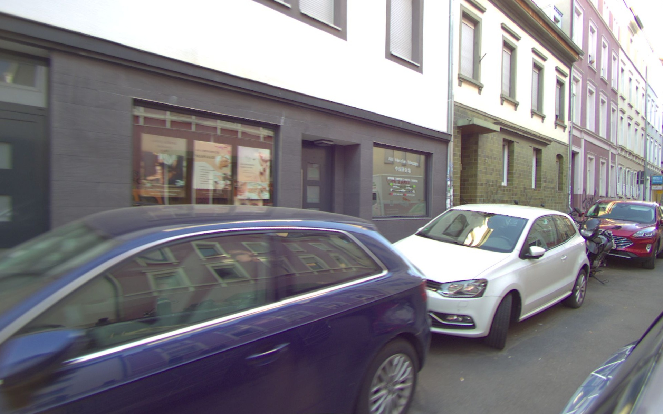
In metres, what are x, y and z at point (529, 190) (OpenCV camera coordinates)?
(7.67, -0.46, 12.99)

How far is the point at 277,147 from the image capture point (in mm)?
6084

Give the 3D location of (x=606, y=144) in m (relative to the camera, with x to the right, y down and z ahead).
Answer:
(16.51, -3.34, 20.22)

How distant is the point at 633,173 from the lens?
25.7 meters

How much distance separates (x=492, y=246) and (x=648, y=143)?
35953 mm

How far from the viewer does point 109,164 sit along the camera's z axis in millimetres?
4343

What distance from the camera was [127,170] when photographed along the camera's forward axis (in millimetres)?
4479

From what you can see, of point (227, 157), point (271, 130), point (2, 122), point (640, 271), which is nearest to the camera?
point (2, 122)

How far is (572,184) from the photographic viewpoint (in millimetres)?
17738

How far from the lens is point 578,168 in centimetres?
1753

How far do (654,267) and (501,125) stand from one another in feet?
17.8

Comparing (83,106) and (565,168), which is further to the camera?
(565,168)

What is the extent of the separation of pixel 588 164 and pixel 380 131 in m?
16.2

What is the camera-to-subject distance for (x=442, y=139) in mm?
9202

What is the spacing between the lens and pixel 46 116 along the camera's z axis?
4.15 metres

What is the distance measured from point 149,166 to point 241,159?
55.7 inches

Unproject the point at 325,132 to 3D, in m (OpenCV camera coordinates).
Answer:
(-0.03, -1.30, 6.60)

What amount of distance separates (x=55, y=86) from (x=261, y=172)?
2.90 meters

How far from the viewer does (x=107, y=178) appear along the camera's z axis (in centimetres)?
431

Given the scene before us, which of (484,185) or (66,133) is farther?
(484,185)

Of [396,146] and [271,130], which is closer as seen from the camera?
[271,130]

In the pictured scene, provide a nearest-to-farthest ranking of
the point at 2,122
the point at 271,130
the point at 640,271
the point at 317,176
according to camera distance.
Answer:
the point at 2,122 < the point at 271,130 < the point at 317,176 < the point at 640,271

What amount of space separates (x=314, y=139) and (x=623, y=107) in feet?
86.4
